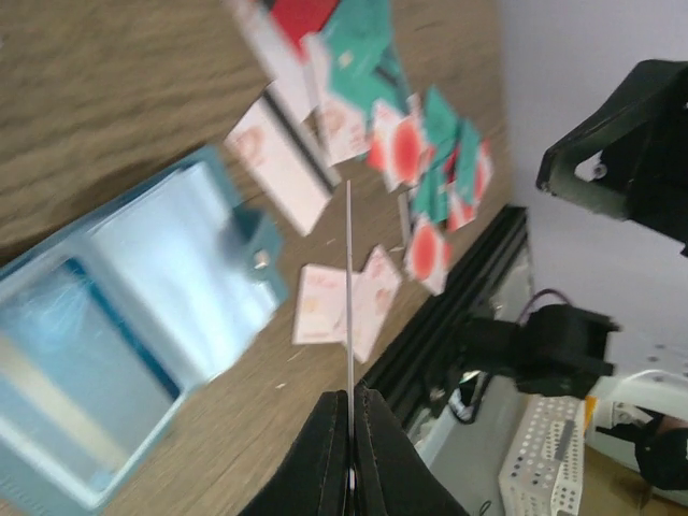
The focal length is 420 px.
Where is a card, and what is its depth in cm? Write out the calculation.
Pixel: (320, 300)
Opposite edges: (316, 343), (324, 265)
Size in pixels = √((324 − 316)² + (343 − 265)²) = 78 px
Real size ≈ 5.6 cm
Distance = focal length × real size / size in pixels = 420 × 5.6 / 78 = 30.2 cm
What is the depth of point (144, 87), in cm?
19.5
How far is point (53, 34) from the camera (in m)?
0.166
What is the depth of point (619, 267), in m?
0.668
